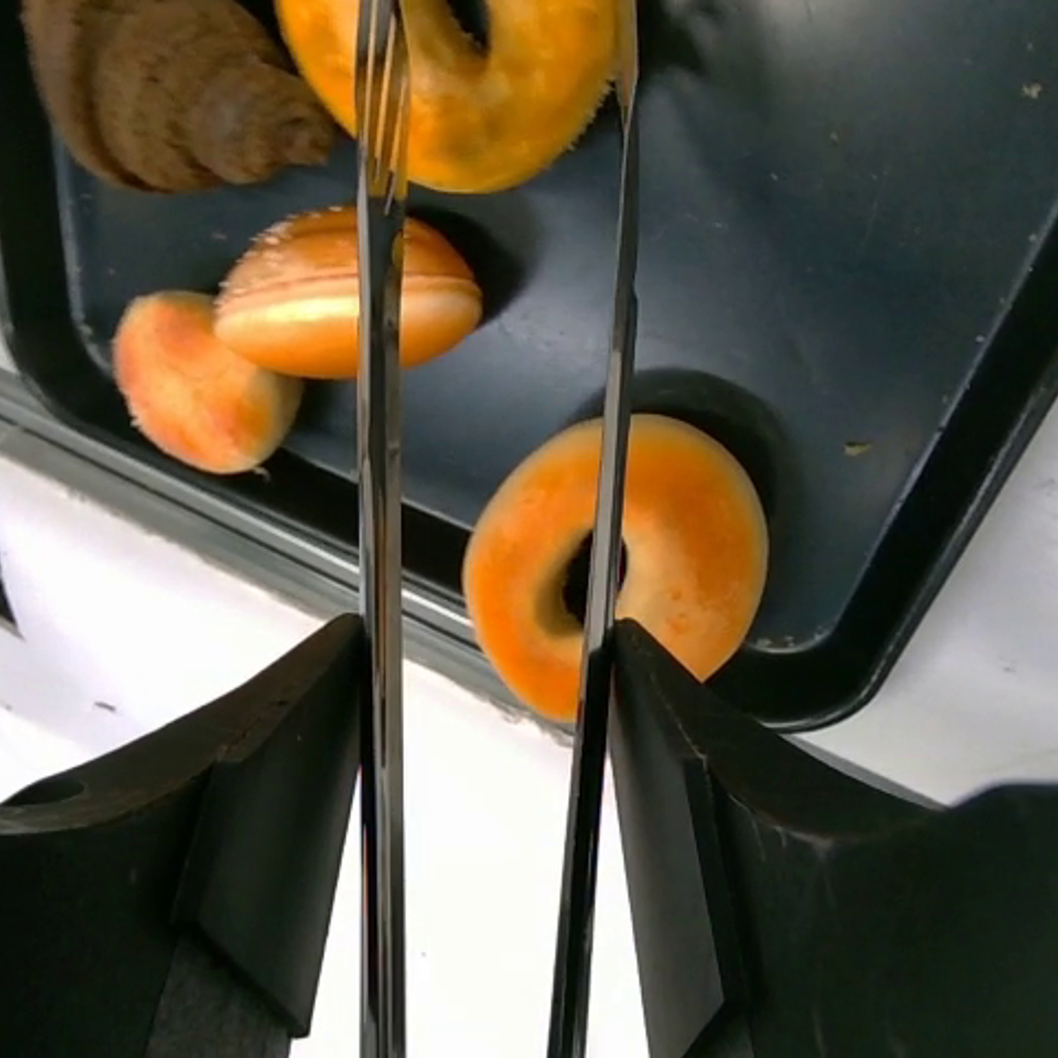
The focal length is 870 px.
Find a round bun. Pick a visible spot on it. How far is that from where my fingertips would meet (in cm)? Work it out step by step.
Where the fingertips would meet: at (485, 634), depth ≈ 14.9 cm
Round bun: at (219, 413), depth ≈ 28.9 cm
Forward = object depth − fingertip depth = 28.9 − 14.9 = 14.0 cm
Right of the fingertips ≈ -9.5 cm
Down from the fingertips ≈ -5.6 cm
Distance = √(forward² + right² + down²) = √(14.0² + (-9.5)² + (-5.6)²) = 17.8 cm
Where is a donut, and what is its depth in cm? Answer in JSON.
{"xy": [693, 519], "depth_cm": 23.3}
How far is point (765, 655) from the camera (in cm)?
28.6
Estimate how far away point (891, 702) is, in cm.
27.8
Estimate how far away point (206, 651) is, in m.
0.410
